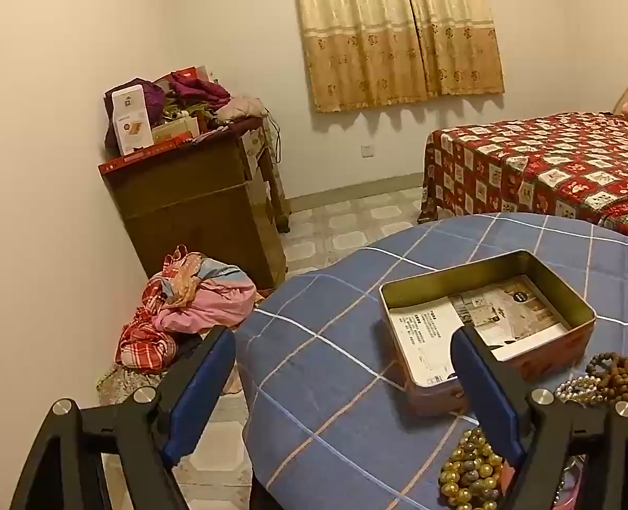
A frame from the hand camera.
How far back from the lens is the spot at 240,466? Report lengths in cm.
79.5
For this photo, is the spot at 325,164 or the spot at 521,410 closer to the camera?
spot at 521,410
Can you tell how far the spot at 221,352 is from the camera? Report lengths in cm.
10.1
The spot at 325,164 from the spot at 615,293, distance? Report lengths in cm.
222.3
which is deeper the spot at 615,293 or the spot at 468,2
spot at 468,2
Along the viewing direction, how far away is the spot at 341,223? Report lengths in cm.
212.9
